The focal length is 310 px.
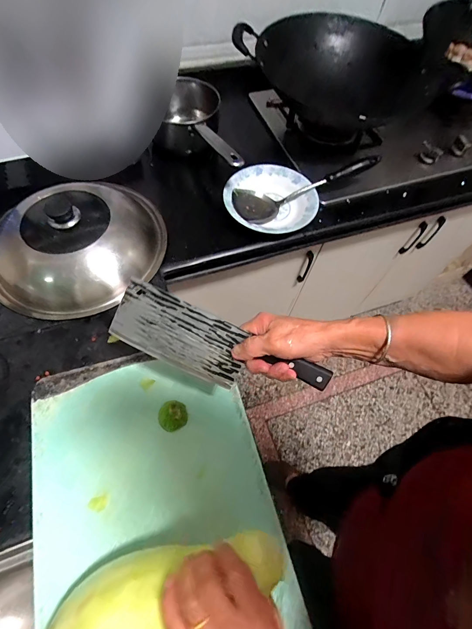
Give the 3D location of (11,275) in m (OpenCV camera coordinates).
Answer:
(-0.385, -0.066, 0.532)

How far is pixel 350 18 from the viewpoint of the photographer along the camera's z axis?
766 millimetres

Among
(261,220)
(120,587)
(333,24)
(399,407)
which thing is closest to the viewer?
(120,587)

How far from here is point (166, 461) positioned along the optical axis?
434mm

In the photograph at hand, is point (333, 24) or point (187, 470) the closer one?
point (187, 470)

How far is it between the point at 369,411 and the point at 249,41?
1.261m

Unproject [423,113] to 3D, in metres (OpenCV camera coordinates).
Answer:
(0.450, -0.482, 0.744)

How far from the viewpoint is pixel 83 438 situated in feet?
1.411

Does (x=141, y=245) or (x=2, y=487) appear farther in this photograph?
(x=141, y=245)

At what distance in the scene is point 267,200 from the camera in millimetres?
663

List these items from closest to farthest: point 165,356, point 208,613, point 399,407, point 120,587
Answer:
point 208,613
point 120,587
point 165,356
point 399,407

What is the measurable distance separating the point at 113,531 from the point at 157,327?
0.264m

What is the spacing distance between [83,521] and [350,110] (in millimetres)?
1180

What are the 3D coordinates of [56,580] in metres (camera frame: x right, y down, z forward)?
(-0.213, 0.315, 0.368)

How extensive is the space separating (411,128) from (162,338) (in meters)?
0.836

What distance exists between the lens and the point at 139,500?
40.8 centimetres

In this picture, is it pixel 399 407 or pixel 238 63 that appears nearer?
pixel 238 63

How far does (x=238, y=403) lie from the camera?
0.469m

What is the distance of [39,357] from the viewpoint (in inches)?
19.37

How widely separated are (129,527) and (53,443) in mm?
152

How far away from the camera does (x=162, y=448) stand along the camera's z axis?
44.0 cm

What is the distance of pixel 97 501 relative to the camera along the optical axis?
0.403 meters
